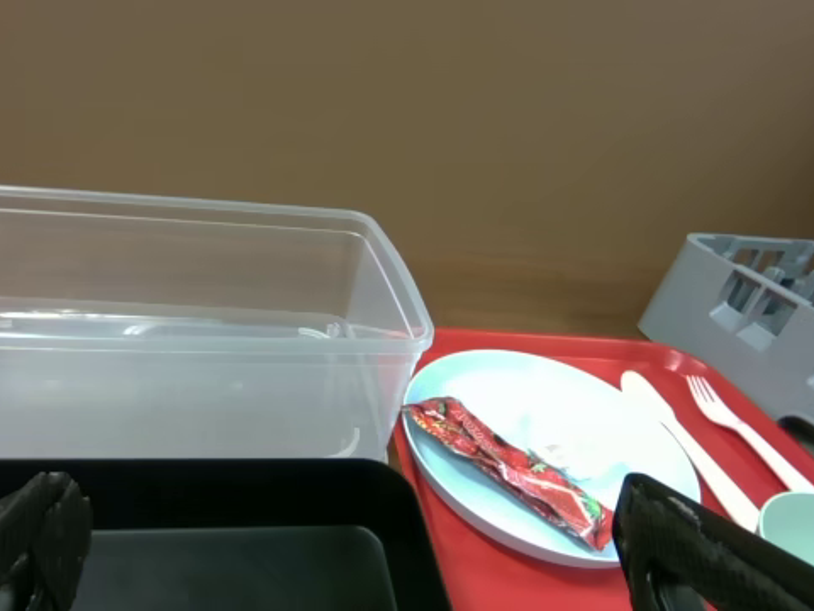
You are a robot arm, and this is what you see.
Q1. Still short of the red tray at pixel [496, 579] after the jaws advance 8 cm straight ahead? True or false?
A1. True

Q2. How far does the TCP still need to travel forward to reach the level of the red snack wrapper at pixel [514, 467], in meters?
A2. 0.185

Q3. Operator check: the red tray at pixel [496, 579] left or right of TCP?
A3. right

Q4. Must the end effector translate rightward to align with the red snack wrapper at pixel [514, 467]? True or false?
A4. True

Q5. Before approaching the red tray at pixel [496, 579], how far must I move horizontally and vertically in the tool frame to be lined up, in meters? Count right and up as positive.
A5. (0.073, -0.175)

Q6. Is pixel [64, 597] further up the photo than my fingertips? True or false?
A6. False

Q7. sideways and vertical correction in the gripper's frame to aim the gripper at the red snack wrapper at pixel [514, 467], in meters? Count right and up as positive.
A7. (0.098, -0.161)

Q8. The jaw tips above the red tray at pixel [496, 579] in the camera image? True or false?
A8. True

